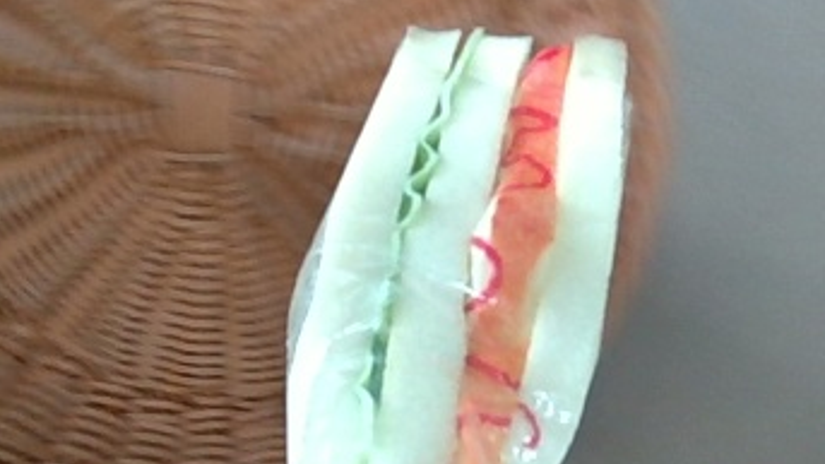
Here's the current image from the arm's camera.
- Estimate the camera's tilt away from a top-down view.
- 13 degrees
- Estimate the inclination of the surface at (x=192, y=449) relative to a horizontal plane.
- 57 degrees
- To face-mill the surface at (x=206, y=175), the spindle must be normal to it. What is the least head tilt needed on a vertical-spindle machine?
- 3 degrees
